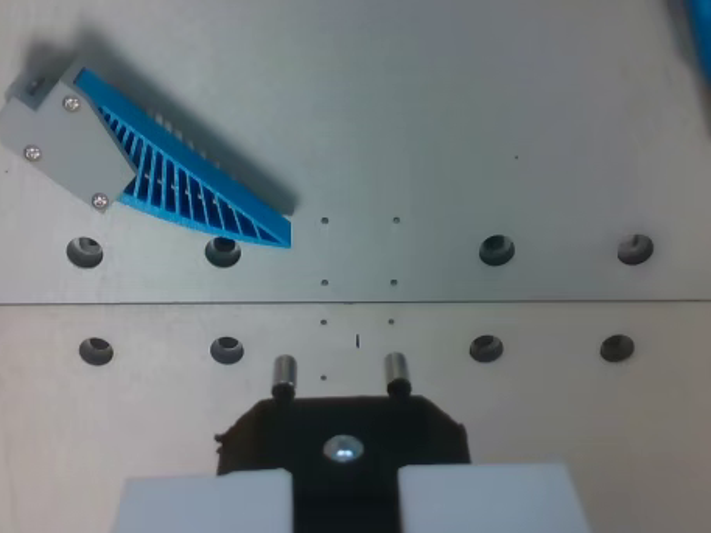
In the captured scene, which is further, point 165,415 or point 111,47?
point 165,415

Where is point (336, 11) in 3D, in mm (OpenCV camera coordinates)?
(-8, -115, 421)

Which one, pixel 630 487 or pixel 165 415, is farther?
pixel 630 487

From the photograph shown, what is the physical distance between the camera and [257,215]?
440 millimetres

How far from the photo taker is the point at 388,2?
42.1cm

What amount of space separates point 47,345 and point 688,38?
0.355 metres

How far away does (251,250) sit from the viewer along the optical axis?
47.9cm

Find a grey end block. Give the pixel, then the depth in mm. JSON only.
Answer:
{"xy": [73, 145], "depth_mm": 403}

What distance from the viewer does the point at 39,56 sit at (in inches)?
16.63

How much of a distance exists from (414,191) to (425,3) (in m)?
0.093

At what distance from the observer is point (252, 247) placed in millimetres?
478

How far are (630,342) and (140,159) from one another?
10.98 inches

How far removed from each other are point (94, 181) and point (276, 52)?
0.331 ft

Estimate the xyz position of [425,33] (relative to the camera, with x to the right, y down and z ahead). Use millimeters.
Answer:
(32, -107, 429)

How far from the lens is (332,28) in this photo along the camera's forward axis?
0.425 meters

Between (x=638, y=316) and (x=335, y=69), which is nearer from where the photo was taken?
(x=335, y=69)

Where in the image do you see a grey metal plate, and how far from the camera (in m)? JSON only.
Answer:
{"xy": [475, 90], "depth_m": 0.444}

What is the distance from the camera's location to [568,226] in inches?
18.96

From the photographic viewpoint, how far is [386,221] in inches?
18.66
